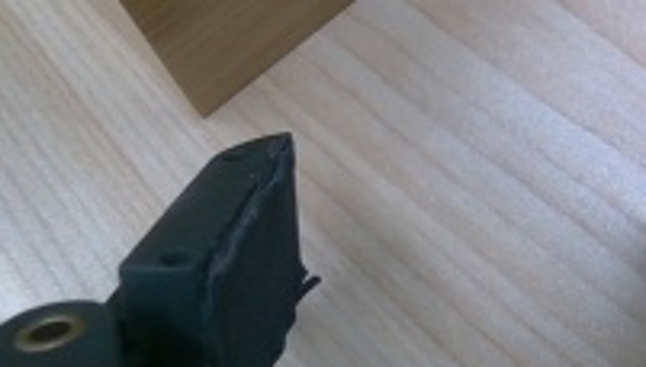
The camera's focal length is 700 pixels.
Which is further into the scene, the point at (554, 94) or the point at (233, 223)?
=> the point at (554, 94)
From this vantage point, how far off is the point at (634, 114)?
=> 115 mm
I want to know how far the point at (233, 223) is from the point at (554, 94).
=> 70 mm
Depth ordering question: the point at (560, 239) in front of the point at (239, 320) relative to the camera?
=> no
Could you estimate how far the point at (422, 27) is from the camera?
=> 128 mm
